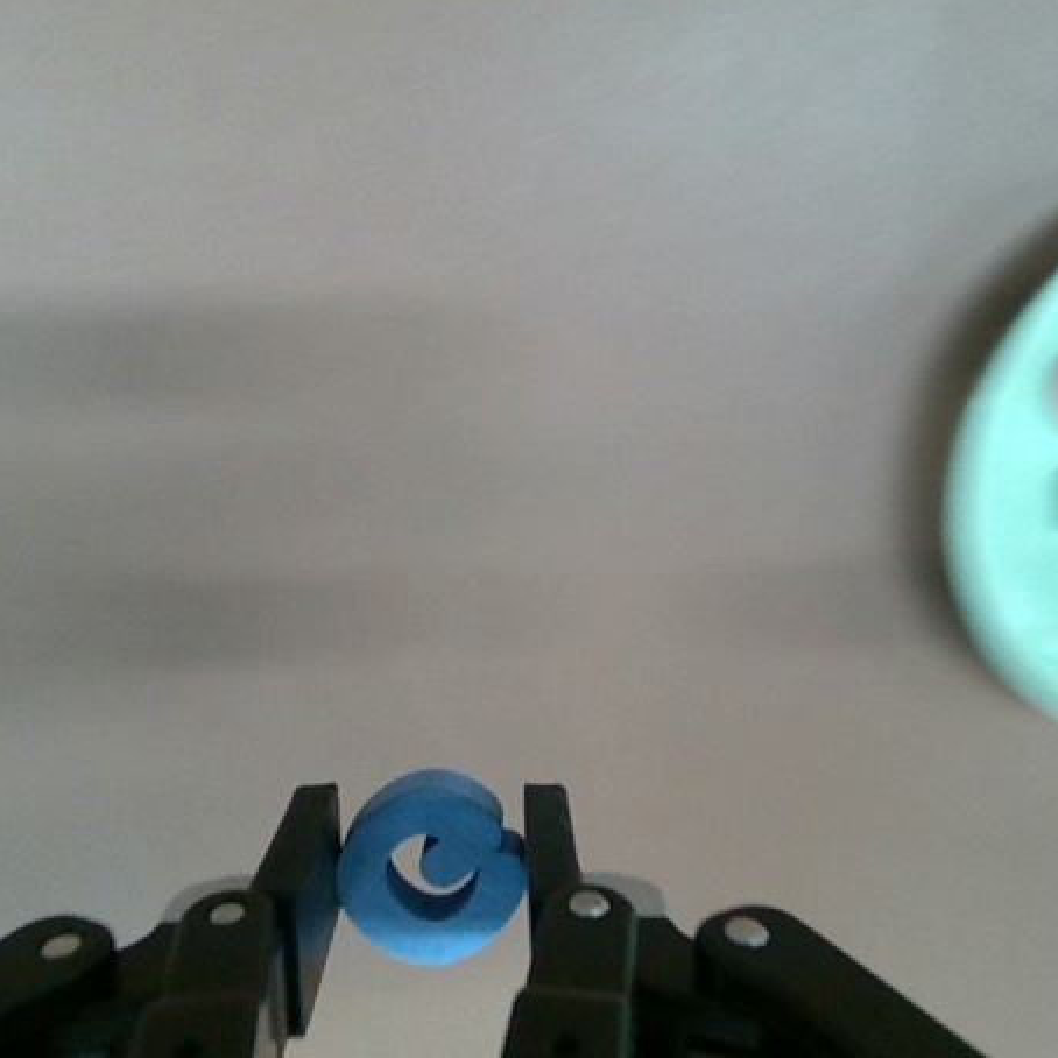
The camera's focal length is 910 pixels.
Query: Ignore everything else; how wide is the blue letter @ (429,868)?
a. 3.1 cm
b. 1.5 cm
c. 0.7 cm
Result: a
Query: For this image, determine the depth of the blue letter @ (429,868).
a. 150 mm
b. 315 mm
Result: a
